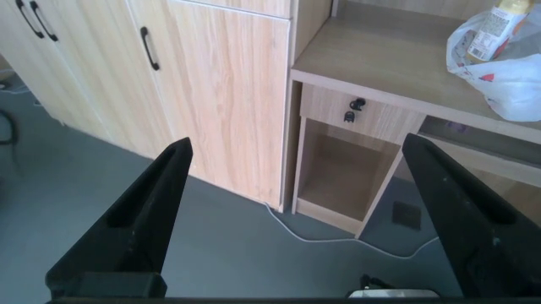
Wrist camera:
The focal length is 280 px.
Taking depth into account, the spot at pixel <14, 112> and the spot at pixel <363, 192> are one hundred seventy-four centimetres apart.
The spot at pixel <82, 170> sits one hundred twenty-three centimetres from the camera.
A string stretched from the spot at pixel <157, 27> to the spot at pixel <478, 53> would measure seventy-six centimetres.
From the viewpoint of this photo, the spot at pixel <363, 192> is one hundred four centimetres away.
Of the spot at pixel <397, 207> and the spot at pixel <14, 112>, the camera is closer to the spot at pixel <397, 207>.
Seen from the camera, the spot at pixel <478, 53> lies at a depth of sixty-three centimetres.
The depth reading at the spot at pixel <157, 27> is sixty-nine centimetres.
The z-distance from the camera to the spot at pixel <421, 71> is sixty-two centimetres.
